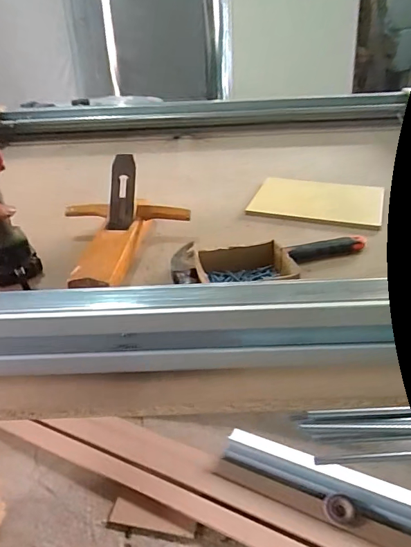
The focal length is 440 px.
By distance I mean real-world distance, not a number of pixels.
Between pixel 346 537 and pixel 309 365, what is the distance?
3.284 feet

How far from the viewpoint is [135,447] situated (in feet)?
4.892

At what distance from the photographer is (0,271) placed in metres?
0.674

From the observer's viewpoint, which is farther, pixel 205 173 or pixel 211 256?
pixel 205 173

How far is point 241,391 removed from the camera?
0.483m

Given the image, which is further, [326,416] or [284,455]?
[284,455]

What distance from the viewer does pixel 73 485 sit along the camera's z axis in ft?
4.601

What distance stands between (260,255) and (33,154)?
0.916 meters

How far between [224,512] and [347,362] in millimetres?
1013

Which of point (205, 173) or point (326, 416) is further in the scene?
point (326, 416)

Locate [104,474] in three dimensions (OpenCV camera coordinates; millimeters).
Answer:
(-328, 656, 1419)

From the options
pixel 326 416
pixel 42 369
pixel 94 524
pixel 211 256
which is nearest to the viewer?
pixel 42 369

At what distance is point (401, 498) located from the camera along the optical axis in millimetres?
1272

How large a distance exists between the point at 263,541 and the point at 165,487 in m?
0.333

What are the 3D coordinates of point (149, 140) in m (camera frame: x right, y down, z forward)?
(-0.174, -0.412, 1.348)

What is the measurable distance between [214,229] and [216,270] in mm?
174

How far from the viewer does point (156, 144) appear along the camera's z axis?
131.1 cm

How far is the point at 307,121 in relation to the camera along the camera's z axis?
53.97 inches

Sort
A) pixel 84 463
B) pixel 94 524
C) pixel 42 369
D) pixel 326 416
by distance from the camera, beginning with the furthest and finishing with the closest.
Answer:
1. pixel 84 463
2. pixel 94 524
3. pixel 326 416
4. pixel 42 369

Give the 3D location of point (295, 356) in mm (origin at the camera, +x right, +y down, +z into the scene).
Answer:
(101, 94, 490)

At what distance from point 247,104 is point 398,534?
4.293ft

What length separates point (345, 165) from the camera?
1074 mm

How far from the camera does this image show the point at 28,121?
1.361 m
